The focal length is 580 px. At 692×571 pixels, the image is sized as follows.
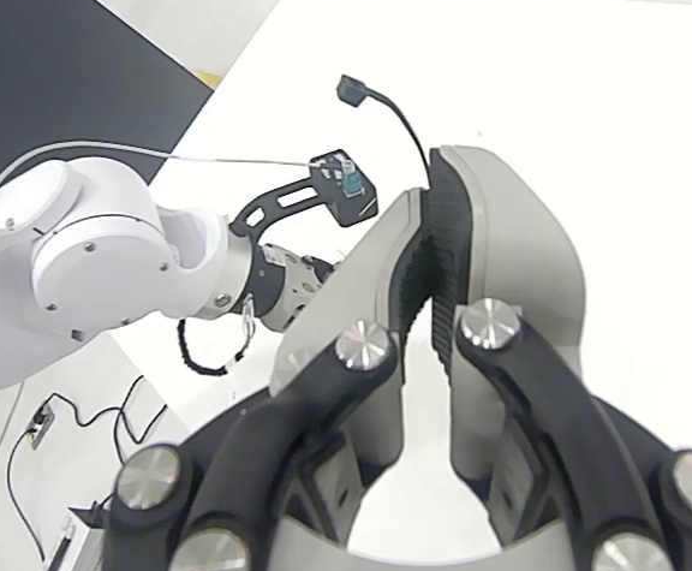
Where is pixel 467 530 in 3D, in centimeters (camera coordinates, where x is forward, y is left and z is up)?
(44.0, -9.2, -17.6)

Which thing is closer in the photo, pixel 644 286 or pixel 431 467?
pixel 644 286

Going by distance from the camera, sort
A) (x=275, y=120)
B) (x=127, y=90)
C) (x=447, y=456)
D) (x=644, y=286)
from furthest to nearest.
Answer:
(x=127, y=90) → (x=275, y=120) → (x=447, y=456) → (x=644, y=286)

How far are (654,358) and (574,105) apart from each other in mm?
248

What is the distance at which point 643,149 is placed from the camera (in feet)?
1.471

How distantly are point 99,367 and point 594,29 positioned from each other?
206.8cm

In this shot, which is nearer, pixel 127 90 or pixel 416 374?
pixel 416 374

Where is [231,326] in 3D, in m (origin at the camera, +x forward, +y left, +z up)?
(0.671, 0.123, -0.041)

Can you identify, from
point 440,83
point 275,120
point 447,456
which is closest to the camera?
point 447,456

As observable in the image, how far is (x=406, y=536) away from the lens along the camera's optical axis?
469 millimetres

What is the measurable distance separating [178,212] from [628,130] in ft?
1.256

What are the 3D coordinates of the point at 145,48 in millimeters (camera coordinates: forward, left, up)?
(1934, 693, 825)

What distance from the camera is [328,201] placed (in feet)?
1.480

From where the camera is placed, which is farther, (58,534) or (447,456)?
(58,534)

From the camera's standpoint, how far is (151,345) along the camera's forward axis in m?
0.745

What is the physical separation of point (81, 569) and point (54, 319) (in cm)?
170.1

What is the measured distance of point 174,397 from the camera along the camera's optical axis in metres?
0.685

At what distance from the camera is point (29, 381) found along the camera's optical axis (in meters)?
2.421

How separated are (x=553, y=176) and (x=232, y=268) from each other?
292 mm

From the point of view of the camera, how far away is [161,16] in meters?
3.277

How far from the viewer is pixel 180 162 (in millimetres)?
902

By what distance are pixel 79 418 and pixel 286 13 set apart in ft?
5.607

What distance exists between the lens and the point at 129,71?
1.928m
